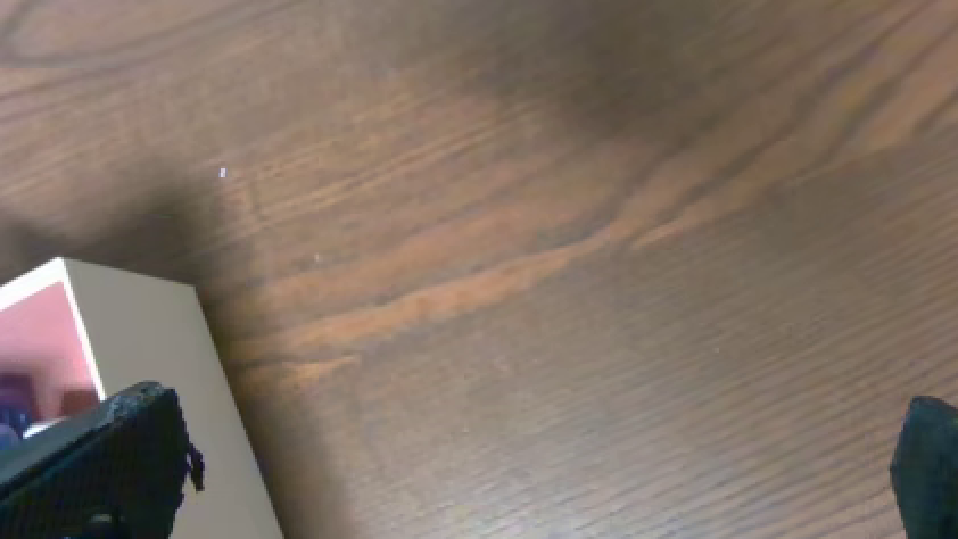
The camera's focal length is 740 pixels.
Tell the distance of the fingers tips to the box located at (89, 326).
A: 4.5 cm
B: 7.9 cm
C: 24.9 cm
D: 14.1 cm
-> C
